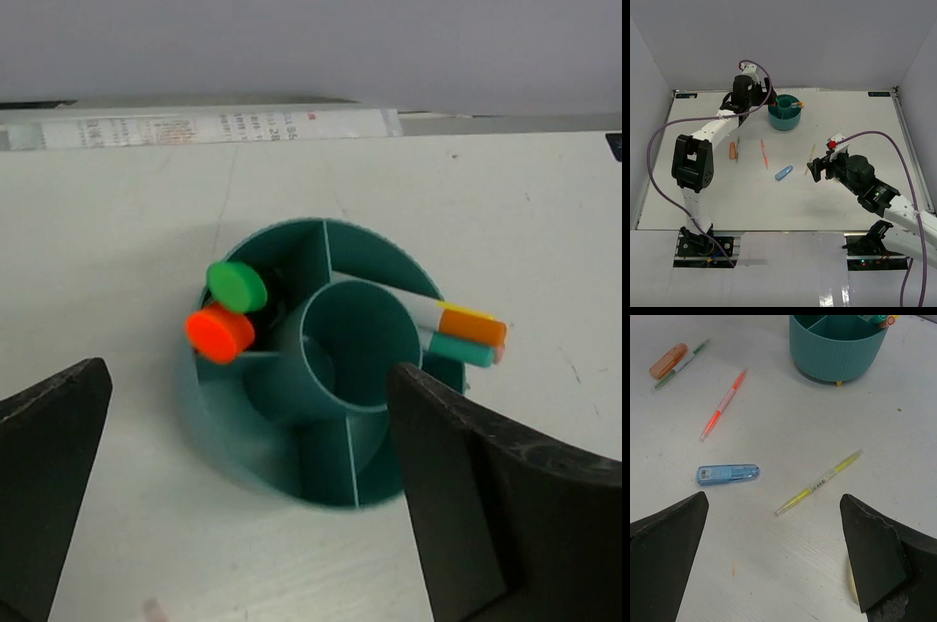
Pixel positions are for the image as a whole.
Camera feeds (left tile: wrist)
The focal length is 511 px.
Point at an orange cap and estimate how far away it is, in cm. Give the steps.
Position in the image: (220, 333)
Endpoints: (207, 359), (228, 311)
Size in the image = √((228 - 207)² + (359 - 311)²) = 52 px
Physical size ≈ 2.3 cm
Depth = focal length · physical size / size in the image = 511 · 2.3 / 52 = 22.6 cm
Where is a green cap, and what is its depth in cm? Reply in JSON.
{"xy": [236, 286], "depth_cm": 22.4}
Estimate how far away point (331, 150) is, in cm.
40.9
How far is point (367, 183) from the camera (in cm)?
41.0
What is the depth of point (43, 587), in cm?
10.9
